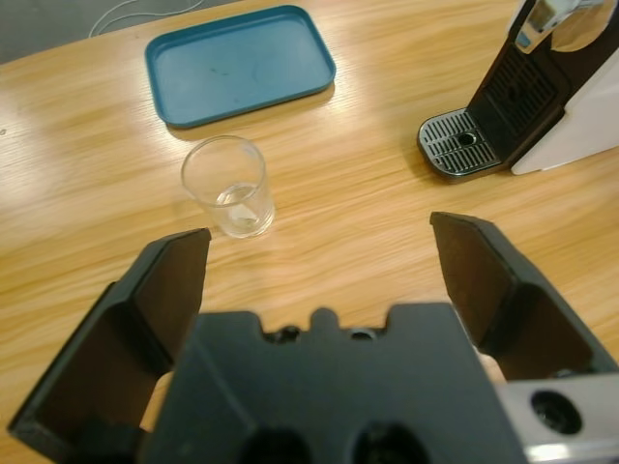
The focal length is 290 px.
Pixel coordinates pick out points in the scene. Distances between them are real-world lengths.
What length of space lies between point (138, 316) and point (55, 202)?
14.42 inches

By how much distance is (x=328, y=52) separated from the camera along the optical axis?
39.0 cm

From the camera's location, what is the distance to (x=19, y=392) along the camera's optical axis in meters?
0.26

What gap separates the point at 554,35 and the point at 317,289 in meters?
0.29

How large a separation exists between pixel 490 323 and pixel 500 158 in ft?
1.02

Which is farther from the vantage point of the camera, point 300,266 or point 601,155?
point 601,155

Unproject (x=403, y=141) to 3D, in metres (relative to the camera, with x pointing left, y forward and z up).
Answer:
(-0.110, 0.359, 0.137)

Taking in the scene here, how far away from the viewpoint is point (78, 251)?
0.31 m

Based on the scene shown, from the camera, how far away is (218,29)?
16.23 inches

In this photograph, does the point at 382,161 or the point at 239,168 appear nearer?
the point at 239,168

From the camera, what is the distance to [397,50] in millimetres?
409

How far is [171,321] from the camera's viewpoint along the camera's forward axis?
89 mm

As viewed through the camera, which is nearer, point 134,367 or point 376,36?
point 134,367

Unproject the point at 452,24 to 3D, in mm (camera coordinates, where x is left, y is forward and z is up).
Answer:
(-206, 428, 342)

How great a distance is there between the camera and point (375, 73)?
394mm

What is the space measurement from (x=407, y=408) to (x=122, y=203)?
379 millimetres

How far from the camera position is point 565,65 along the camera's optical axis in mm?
221
